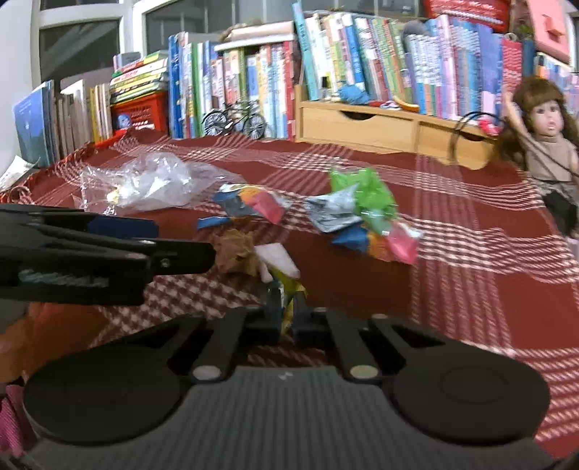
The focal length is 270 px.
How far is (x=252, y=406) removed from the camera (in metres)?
0.044

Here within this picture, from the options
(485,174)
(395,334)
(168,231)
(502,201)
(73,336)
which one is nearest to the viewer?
(395,334)

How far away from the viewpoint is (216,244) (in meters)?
0.242

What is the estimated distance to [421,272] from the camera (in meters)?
0.205

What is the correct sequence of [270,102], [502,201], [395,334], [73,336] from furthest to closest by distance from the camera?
[270,102], [502,201], [73,336], [395,334]

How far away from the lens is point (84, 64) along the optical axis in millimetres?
630

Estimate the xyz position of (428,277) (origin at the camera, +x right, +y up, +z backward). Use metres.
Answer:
(0.117, -0.039, -0.199)

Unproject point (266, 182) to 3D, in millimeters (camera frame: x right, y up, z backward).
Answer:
(-27, 64, -360)

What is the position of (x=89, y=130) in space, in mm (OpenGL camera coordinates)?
(-574, 290, -594)

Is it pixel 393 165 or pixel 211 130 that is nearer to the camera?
pixel 393 165

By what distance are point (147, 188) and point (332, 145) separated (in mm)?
359

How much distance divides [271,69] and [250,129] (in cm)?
15.2

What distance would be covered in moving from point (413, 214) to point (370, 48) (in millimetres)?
423

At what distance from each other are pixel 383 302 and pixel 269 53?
1.887 ft

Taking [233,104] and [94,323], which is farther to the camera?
[233,104]

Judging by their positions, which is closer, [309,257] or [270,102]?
[309,257]

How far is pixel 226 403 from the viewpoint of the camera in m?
0.045

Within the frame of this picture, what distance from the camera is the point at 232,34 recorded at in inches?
20.71

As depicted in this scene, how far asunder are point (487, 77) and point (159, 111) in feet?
2.609

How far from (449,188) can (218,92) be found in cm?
56.3

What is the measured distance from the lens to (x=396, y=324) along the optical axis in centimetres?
8.0

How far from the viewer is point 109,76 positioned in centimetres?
72.5

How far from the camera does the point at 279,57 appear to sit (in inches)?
20.29
